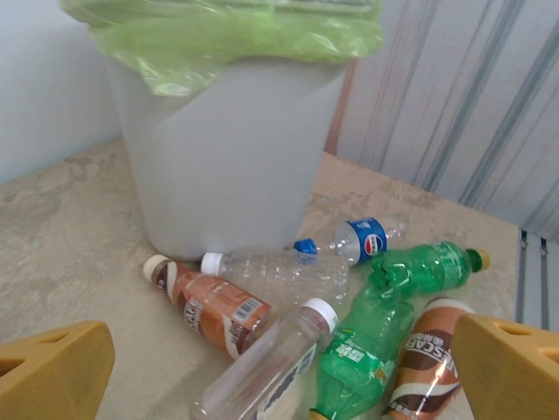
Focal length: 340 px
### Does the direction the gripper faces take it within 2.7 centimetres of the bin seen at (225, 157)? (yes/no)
No.

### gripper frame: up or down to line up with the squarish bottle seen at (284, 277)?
In the tool frame, pointing straight at the squarish bottle seen at (284, 277) requires the gripper to move down.

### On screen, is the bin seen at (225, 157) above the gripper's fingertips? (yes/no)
Yes.

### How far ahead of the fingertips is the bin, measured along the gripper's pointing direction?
23.6 centimetres from the fingertips.

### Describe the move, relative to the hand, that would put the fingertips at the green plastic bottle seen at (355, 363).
The fingertips need to go 6.8 centimetres right, 17.9 centimetres down and 13.7 centimetres forward.

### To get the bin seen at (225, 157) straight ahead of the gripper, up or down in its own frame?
For pointing at the bin seen at (225, 157), the required vertical shift in the gripper's own frame is down.

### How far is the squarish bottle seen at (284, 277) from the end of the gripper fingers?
About 27.8 centimetres straight-line.

